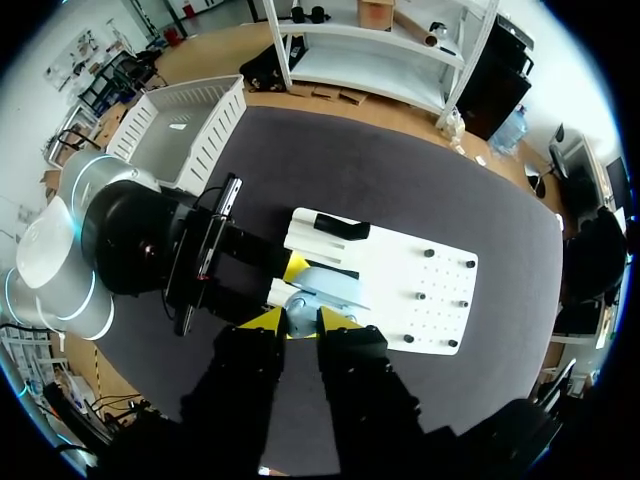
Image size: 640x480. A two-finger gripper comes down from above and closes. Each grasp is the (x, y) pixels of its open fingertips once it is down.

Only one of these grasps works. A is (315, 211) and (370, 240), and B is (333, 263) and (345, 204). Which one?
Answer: A

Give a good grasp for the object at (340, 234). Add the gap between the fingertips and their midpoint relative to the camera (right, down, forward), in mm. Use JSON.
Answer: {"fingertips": [[336, 246], [344, 215]], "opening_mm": 42, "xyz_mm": [42, -4, 274]}

